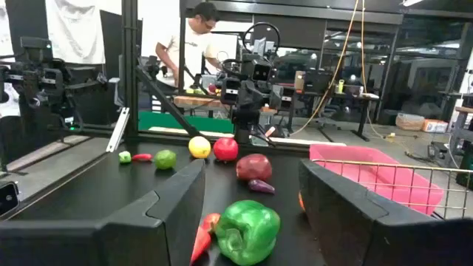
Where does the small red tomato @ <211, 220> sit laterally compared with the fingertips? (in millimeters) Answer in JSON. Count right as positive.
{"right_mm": -47}
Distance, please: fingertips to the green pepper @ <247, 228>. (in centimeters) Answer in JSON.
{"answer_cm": 20.9}
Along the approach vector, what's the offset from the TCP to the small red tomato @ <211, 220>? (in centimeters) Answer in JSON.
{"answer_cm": 19.5}
